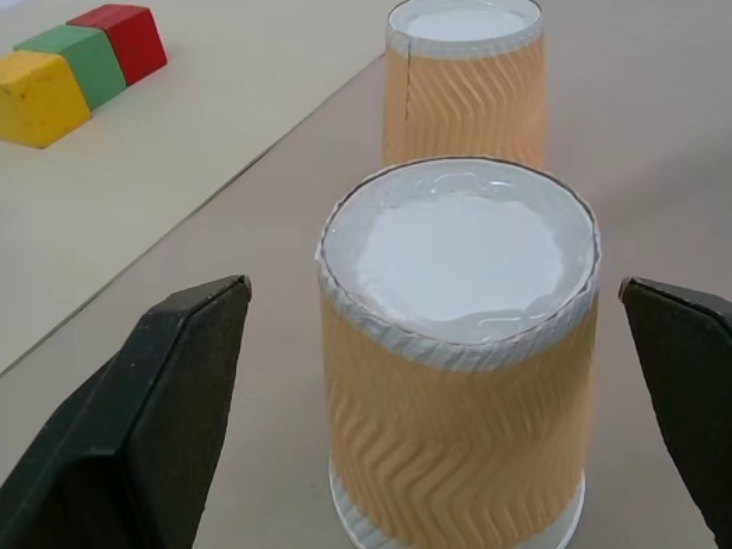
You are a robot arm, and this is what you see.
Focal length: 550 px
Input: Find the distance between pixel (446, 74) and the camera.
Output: 17.4 cm.
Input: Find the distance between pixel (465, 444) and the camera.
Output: 9.7 cm.
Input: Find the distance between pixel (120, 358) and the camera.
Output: 7.0 cm.
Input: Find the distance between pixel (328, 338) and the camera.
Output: 10.6 cm.
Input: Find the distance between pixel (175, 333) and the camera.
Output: 7.5 cm.
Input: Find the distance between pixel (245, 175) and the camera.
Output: 28.1 cm.
